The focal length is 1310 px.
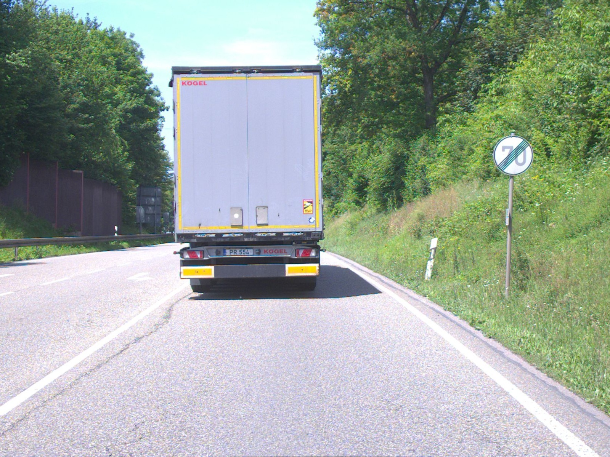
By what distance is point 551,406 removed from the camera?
397 inches

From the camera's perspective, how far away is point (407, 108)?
67360mm

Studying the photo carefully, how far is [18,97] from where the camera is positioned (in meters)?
63.2

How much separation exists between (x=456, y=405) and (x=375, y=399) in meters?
0.70

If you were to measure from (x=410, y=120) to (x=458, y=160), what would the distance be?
14.8 metres

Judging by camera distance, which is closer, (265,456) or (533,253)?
(265,456)

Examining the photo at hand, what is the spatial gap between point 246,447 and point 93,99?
214ft

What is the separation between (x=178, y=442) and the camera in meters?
8.77

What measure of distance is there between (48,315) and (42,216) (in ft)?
155

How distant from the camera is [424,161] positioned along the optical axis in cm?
6394

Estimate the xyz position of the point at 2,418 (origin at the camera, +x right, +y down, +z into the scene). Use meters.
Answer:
(-2.23, 1.39, 9.65)

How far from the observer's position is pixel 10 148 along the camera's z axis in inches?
2567

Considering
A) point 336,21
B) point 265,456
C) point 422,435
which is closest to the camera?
point 265,456

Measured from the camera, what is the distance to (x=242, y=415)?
982cm

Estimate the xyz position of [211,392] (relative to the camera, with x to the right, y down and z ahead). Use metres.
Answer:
(-0.79, 1.39, 11.09)

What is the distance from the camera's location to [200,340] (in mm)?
15609

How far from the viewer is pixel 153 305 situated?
21.6m

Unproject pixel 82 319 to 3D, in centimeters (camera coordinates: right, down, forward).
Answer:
(-325, 132, 1907)

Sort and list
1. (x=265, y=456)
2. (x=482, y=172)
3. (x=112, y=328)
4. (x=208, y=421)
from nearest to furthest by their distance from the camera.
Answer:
1. (x=265, y=456)
2. (x=208, y=421)
3. (x=112, y=328)
4. (x=482, y=172)

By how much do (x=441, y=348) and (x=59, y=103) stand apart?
5413 cm

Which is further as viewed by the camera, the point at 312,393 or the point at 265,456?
the point at 312,393

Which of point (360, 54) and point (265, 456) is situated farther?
point (360, 54)

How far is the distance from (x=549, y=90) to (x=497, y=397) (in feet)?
90.4
